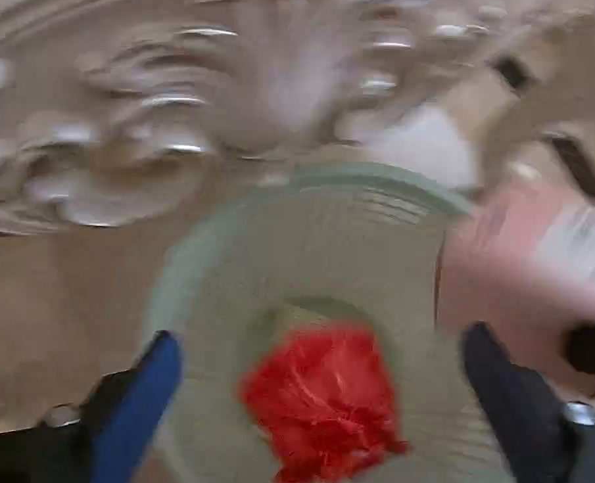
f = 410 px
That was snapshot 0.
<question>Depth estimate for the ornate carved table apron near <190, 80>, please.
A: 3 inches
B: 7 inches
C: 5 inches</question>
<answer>C</answer>
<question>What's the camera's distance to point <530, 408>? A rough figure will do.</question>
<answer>3 inches.</answer>
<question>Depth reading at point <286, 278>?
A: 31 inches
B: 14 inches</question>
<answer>B</answer>
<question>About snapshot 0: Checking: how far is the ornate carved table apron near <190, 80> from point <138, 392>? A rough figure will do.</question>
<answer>4 inches.</answer>
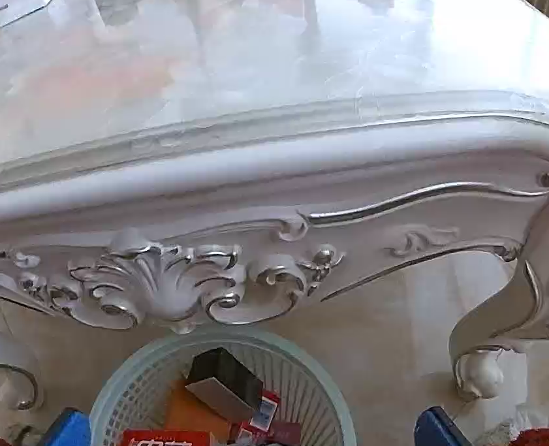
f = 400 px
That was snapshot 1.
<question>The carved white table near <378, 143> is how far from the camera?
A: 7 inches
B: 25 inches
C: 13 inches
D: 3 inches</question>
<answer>A</answer>
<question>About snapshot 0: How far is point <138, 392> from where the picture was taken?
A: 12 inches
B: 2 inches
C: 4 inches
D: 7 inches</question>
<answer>C</answer>
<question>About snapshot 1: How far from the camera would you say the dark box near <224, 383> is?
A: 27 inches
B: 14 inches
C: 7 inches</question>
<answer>B</answer>
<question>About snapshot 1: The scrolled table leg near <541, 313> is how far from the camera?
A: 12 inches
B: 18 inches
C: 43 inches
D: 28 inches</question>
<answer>A</answer>
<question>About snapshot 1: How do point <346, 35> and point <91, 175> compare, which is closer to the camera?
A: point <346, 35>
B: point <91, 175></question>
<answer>B</answer>
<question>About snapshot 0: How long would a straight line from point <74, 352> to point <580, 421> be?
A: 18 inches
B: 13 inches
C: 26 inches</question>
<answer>A</answer>
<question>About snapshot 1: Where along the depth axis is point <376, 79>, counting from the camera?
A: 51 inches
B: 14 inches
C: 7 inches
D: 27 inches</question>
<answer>C</answer>
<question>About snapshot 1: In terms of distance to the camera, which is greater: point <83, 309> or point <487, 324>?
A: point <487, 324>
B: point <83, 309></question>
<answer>A</answer>
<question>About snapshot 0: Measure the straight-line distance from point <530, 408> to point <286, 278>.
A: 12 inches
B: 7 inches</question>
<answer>A</answer>
